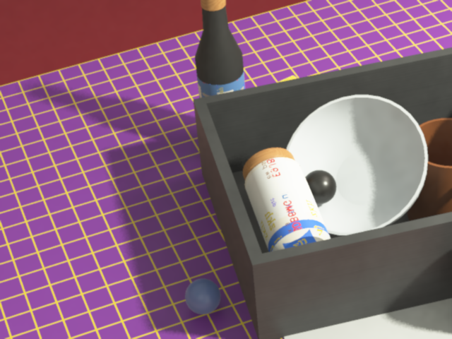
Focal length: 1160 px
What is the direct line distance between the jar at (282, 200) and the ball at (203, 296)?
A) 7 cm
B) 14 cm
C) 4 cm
B
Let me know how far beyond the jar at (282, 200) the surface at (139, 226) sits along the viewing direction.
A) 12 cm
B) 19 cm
B
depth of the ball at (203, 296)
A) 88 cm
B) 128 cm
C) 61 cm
B
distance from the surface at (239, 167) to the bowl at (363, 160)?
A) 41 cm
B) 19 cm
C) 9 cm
B
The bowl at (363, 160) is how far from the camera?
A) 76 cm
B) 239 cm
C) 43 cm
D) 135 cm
D
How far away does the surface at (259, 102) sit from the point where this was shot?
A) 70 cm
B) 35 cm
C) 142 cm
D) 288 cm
C
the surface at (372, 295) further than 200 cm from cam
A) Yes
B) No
B
